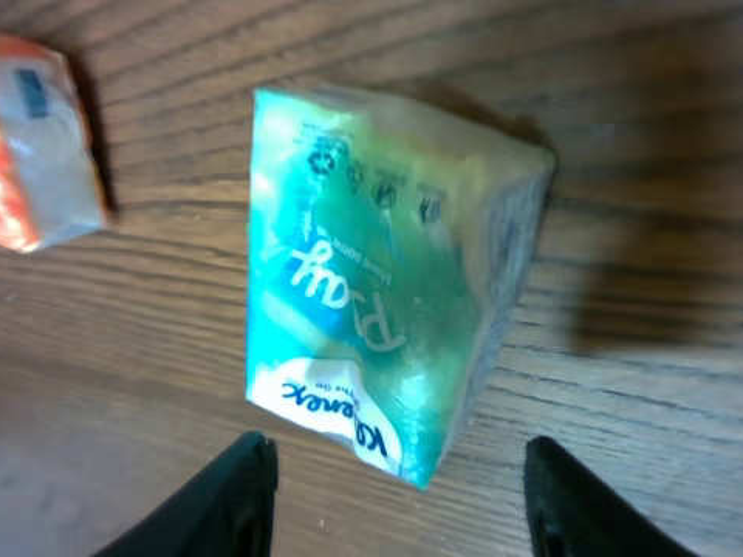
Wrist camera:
[request] Which side of the orange-and-white crinkled foil snack packet at (11,187), left or right from the camera's view, is farther from the green packet at (397,191) for a hand to reach in?
[reply] left
[request] If you counted objects on each side of the photo's vertical midline, which side's count, right or left, would include the orange-and-white crinkled foil snack packet at (11,187)?
[reply] left
[request] With view-space z negative in front of the camera, would the green packet at (397,191) or the orange-and-white crinkled foil snack packet at (11,187) have a z of greater magnitude? Answer the orange-and-white crinkled foil snack packet at (11,187) or the green packet at (397,191).
[reply] the orange-and-white crinkled foil snack packet
